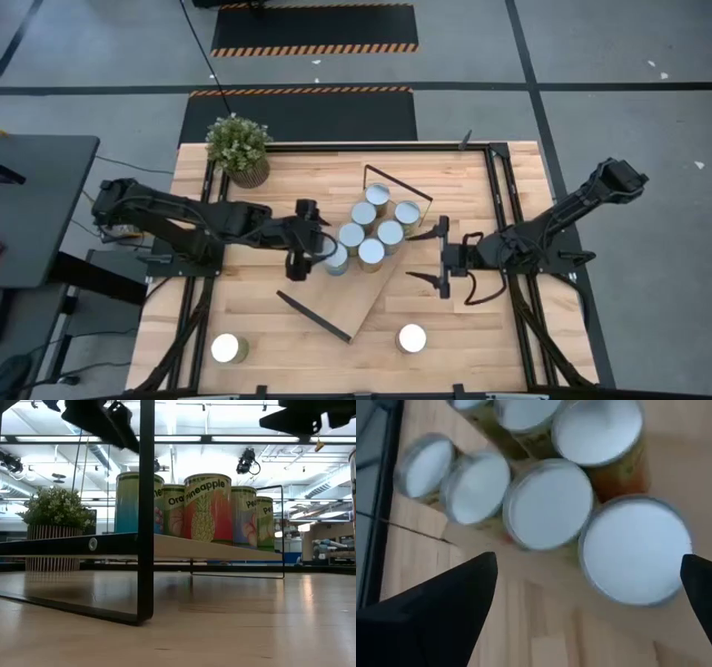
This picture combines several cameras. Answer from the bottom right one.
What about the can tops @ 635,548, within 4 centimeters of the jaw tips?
no

